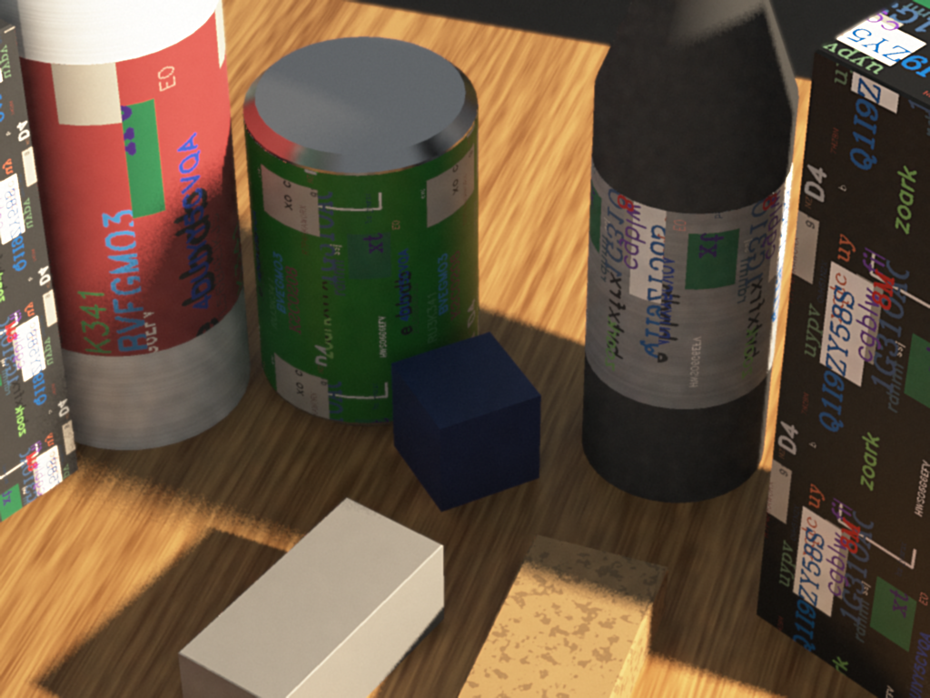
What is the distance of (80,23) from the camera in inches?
27.42

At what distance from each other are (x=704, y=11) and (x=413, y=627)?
200 mm

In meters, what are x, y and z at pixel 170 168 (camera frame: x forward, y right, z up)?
(0.738, -0.089, 0.054)

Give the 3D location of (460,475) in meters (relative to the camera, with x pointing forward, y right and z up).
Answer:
(0.772, -0.001, -0.040)

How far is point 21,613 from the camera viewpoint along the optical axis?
745mm

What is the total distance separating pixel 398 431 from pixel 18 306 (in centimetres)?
13.3

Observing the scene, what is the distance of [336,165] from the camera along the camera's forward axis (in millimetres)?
740

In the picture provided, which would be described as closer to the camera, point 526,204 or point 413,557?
point 413,557

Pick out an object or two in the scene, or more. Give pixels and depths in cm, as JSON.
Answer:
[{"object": "can", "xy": [361, 218], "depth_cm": 75.0}]

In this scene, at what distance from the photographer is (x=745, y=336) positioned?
2.440 ft

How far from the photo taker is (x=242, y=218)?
899 mm

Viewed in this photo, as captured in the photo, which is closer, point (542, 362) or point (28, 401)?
point (28, 401)

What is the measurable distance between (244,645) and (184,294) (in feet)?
0.428

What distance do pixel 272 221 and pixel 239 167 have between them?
6.37 inches

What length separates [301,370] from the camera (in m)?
0.798

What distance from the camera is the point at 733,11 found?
0.680 meters

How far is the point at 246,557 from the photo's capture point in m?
0.763
